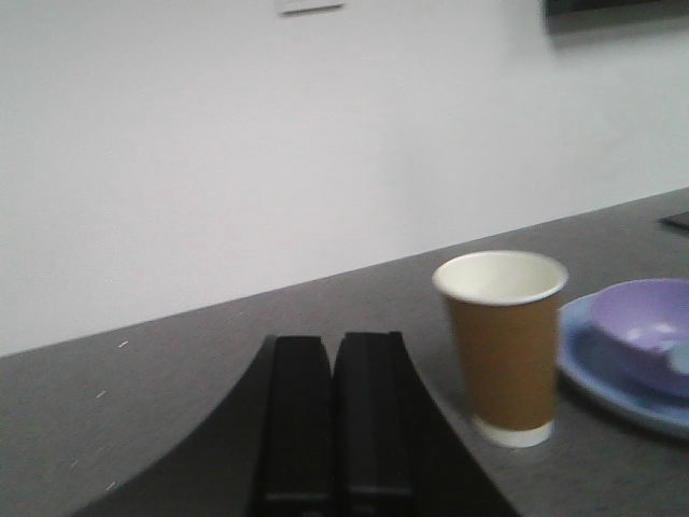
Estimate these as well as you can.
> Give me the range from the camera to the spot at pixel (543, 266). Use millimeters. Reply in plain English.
The spot at pixel (543, 266) is at a depth of 405 millimeters.
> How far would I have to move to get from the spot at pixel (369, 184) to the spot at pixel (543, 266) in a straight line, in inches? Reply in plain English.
A string stretched from the spot at pixel (369, 184) to the spot at pixel (543, 266) would measure 14.8 inches.
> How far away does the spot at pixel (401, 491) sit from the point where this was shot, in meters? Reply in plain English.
Relative to the camera, the spot at pixel (401, 491) sits at a depth of 0.073 meters.
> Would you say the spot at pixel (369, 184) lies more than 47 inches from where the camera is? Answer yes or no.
no
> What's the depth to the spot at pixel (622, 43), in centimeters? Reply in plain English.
Measured from the camera, the spot at pixel (622, 43) is 82.1 centimeters away.
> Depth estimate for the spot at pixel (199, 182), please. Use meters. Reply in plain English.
From where the picture was taken, the spot at pixel (199, 182) is about 0.682 meters away.
